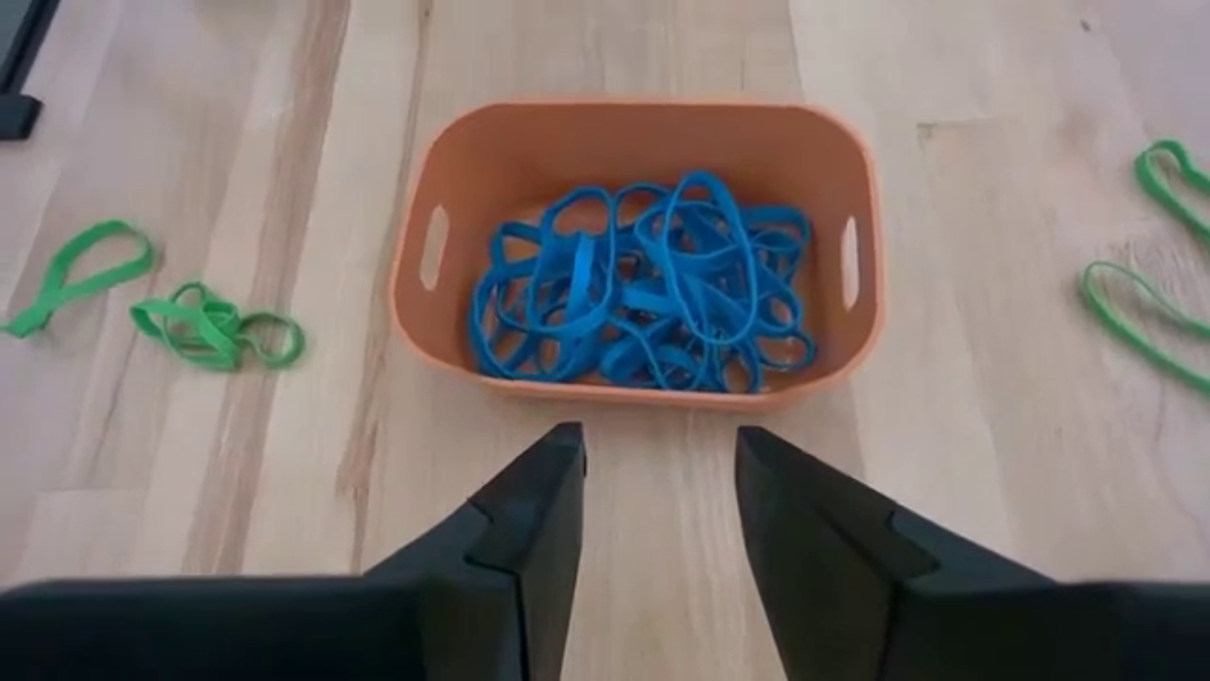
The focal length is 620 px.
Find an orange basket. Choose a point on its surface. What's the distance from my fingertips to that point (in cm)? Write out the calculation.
Where the fingertips would meet: at (666, 447), depth ≈ 10.9 cm
Orange basket: at (518, 152), depth ≈ 23.9 cm
Forward = object depth − fingertip depth = 23.9 − 10.9 = 13.0 cm
Right of the fingertips ≈ -4.5 cm
Down from the fingertips ≈ -9.3 cm
Distance = √(forward² + right² + down²) = √(13.0² + (-4.5)² + (-9.3)²) = 16.6 cm
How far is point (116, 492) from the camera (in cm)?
24.5
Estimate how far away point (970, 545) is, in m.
0.065
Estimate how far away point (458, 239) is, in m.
0.240
